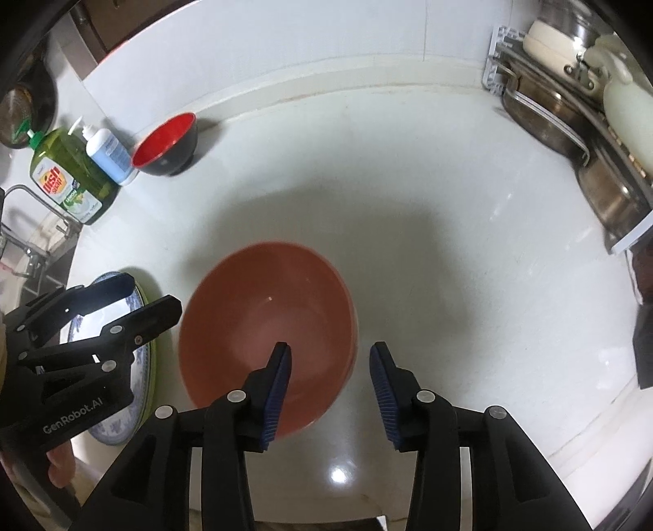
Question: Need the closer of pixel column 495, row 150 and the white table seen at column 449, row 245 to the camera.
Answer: Weighing pixel column 495, row 150 against the white table seen at column 449, row 245 for camera distance, the nearer is the white table seen at column 449, row 245.

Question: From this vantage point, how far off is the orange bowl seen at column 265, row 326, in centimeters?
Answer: From the viewpoint of this photo, the orange bowl seen at column 265, row 326 is 18.9 cm away.

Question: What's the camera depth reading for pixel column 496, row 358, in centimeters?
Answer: The photo places pixel column 496, row 358 at a depth of 16.8 cm.

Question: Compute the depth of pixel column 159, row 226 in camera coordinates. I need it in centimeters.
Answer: Pixel column 159, row 226 appears at a camera distance of 26.8 cm.

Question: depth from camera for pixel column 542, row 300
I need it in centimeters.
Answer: In this image, the depth of pixel column 542, row 300 is roughly 17.7 cm.

